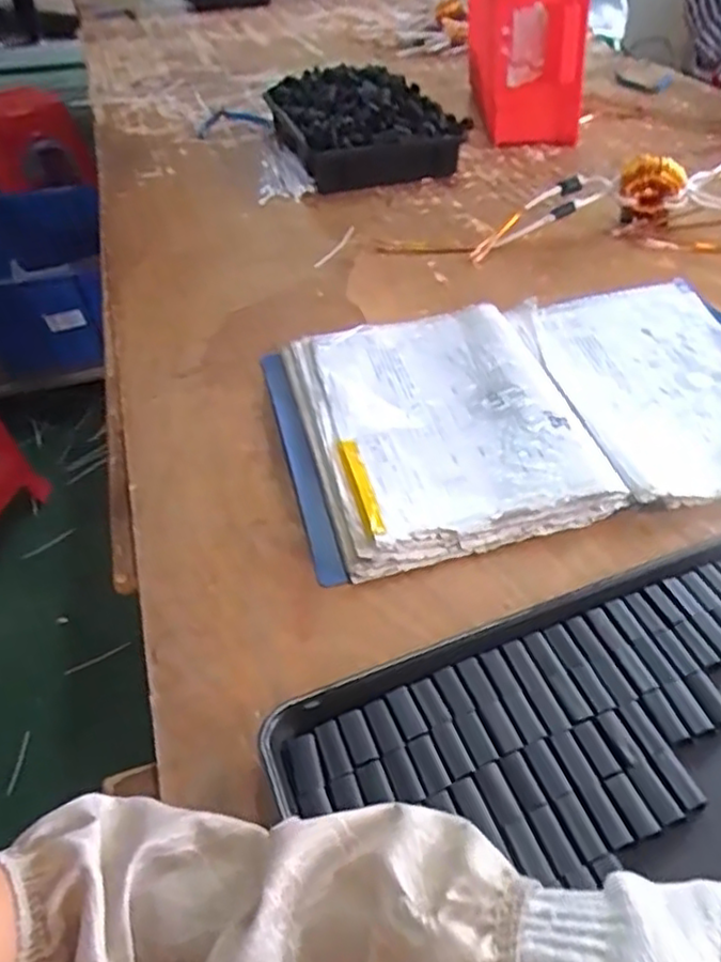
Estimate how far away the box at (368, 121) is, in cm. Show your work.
Edge pixels: (283, 144), (469, 118)
Real span ≈ 30.9 cm
Span in the image = √((469 − 283)² + (144 − 118)²) = 188 px
Focal length ≈ 700 px
Distance from the camera = focal length × real span ÷ span in the image = 700 × 30.9 ÷ 188 = 115.1 cm
